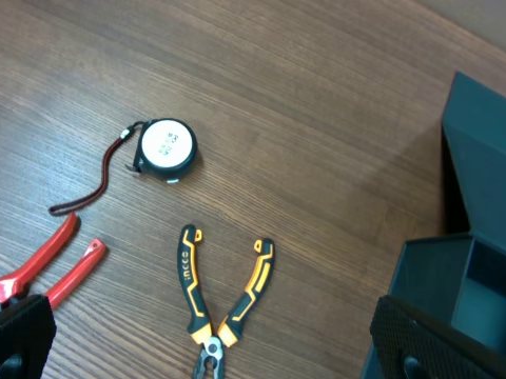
Put a dot at the midpoint of the red pliers at (5, 291) and the orange-and-black pliers at (199, 327): is the red pliers at (5, 291) to the dot's right or left?
left
After a quarter turn to the left, which edge would the red pliers at (5, 291) be closer to, the top or bottom?
bottom
